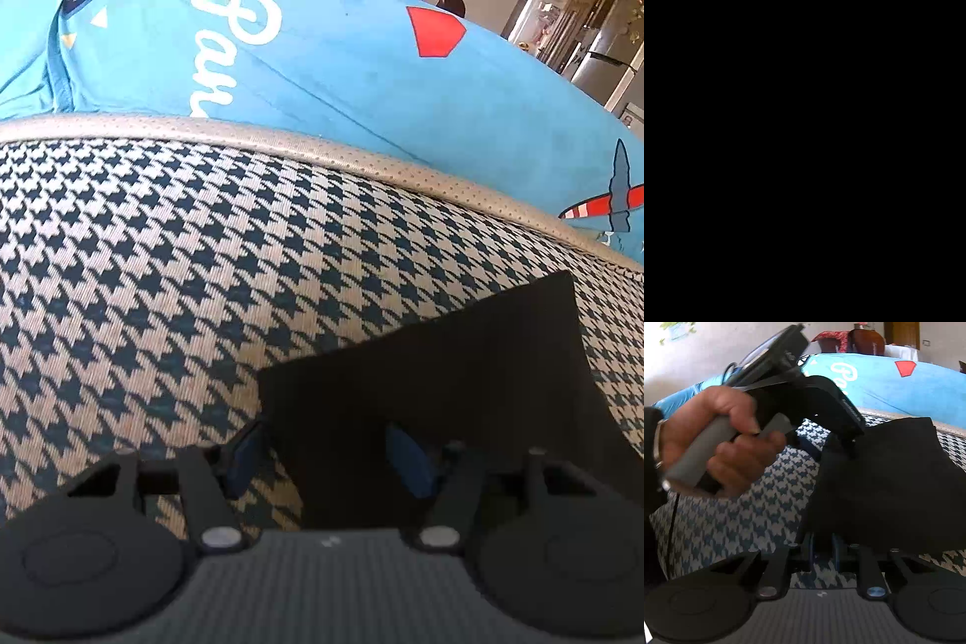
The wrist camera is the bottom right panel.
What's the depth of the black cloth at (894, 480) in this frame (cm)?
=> 18.5 centimeters
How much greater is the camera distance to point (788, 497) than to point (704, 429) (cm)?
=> 10.7 centimeters
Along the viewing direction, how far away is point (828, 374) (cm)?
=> 48.5 centimeters
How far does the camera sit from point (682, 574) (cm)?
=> 15.3 centimeters
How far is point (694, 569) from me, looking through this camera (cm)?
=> 15.7 centimeters
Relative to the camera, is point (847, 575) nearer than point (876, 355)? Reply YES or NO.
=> YES
